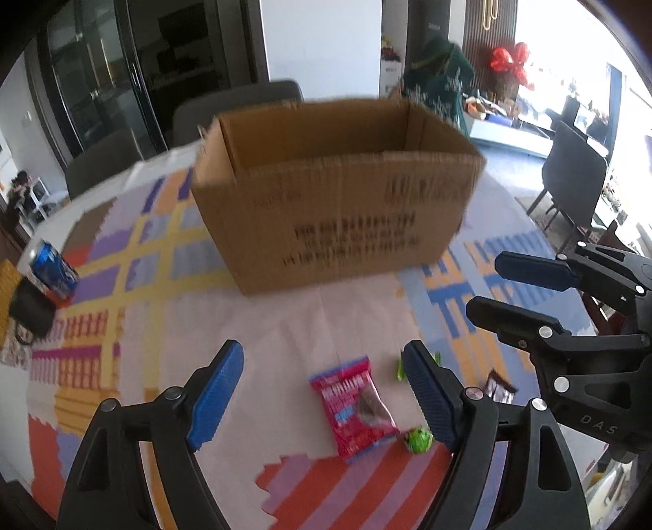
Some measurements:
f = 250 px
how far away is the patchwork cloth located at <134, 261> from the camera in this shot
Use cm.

Looks like 30.2 cm.

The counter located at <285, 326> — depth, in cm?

Roughly 24.2 cm.

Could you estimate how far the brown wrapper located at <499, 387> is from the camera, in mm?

I'd say 181 mm.

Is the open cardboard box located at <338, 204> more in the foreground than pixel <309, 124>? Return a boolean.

true

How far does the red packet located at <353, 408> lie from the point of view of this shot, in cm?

Its depth is about 18.2 cm.

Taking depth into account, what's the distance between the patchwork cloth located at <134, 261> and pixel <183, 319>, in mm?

My estimate is 157 mm.

